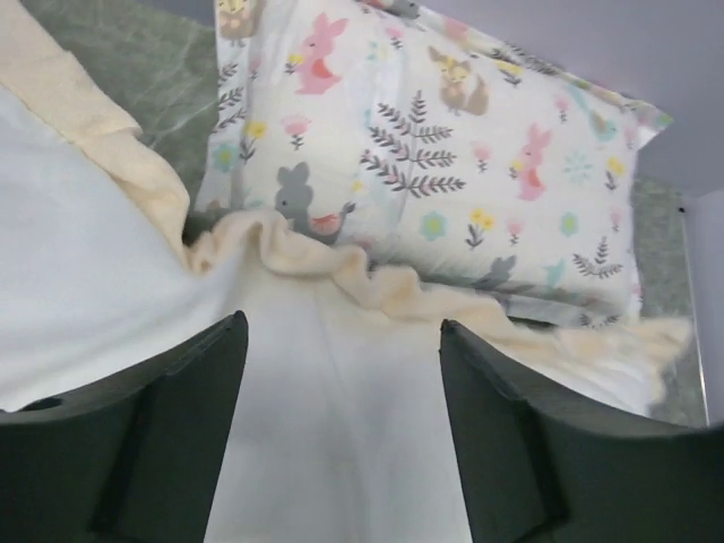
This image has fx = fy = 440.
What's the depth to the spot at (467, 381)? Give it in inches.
It's 4.4 inches away.
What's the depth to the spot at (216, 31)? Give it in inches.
It's 16.0 inches away.
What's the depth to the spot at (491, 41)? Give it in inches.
It's 18.2 inches away.
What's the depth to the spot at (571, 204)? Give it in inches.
It's 18.5 inches away.
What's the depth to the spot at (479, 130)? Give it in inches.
It's 16.7 inches away.
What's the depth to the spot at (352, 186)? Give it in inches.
It's 14.6 inches away.
